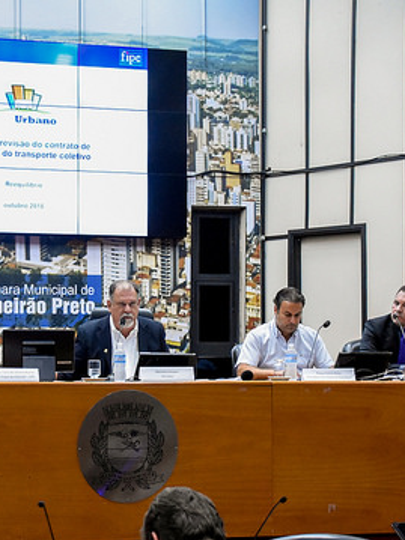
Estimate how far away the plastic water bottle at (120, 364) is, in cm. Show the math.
Edge pixels: (119, 347), (120, 382)
Physical span parallel to the image plane ≈ 16.8 cm
Span in pixels = √((120 − 119)² + (382 − 347)²) = 35 px
Focal length ≈ 820 px
Depth = focal length × physical span / span in pixels = 820 × 16.8 / 35 = 393.6 cm
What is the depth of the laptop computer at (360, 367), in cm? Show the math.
Edge pixels: (334, 364), (390, 364)
Physical span parallel to the image plane ≈ 28.5 cm
Span in pixels = 390 − 334 = 56 px
Depth = focal length × physical span / span in pixels = 820 × 28.5 / 56 = 417.3 cm
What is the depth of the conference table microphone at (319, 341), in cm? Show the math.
Edge pixels: (324, 321), (320, 367)
Physical span parallel to the image plane ≈ 29.0 cm
Span in pixels = √((324 − 320)² + (367 − 321)²) = 46 px
Depth = focal length × physical span / span in pixels = 820 × 29.0 / 46 = 517.0 cm
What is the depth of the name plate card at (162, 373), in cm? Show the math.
Edge pixels: (138, 374), (194, 374)
Physical span parallel to the image plane ≈ 23.0 cm
Span in pixels = 194 − 138 = 56 px
Depth = focal length × physical span / span in pixels = 820 × 23.0 / 56 = 336.8 cm
